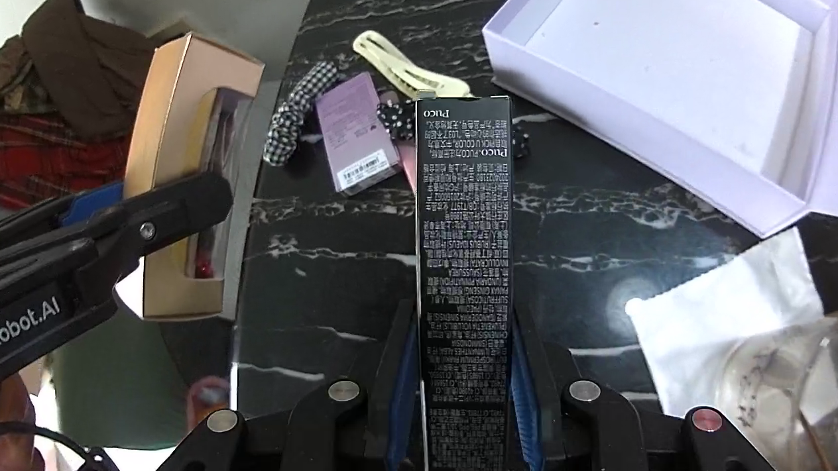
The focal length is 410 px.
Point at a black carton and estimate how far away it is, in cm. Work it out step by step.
Location: (463, 275)
Edges: (418, 290), (512, 290)
Span in the image = 512 - 418 = 94 px
True span ~ 2.5 cm
Depth = focal length * true span / span in the image = 410 * 2.5 / 94 = 10.9 cm
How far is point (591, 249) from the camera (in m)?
0.240
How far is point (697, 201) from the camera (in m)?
0.233
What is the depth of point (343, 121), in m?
0.291
